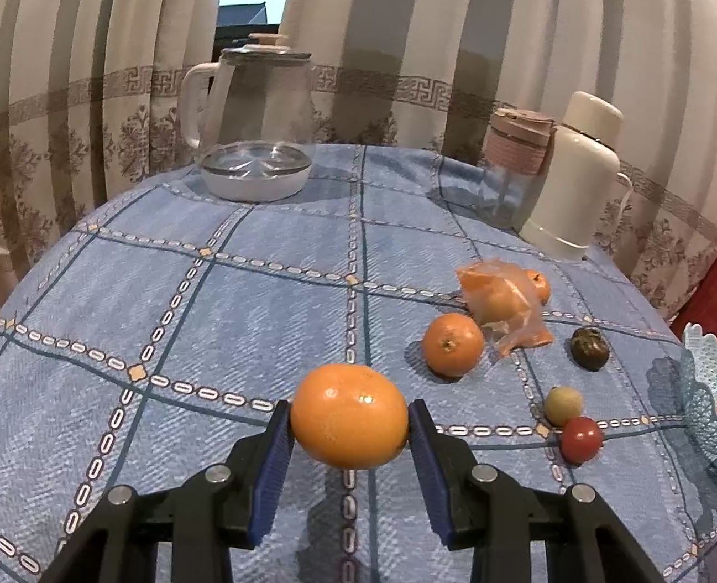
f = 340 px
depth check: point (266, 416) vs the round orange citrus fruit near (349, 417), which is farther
Point (266, 416).
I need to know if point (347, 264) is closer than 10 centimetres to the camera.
No.
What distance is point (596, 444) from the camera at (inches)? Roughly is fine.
6 inches.
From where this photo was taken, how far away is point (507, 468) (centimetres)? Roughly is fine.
16 centimetres.
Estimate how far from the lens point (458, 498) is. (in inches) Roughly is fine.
3 inches.
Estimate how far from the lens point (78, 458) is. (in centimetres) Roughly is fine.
11 centimetres.
